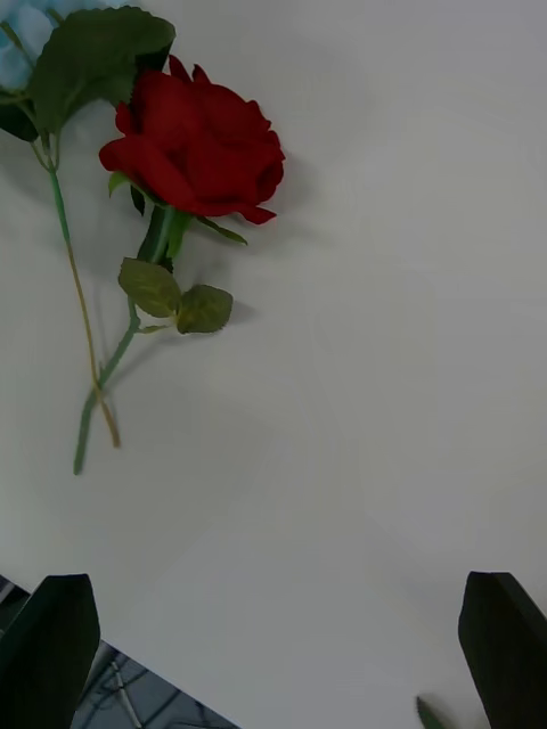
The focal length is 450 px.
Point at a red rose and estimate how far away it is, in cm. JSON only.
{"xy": [198, 145], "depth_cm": 19.9}
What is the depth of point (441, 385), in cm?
24.7
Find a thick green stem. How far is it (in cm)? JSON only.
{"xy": [160, 246], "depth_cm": 25.3}
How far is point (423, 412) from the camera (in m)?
0.255
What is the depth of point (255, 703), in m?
0.370
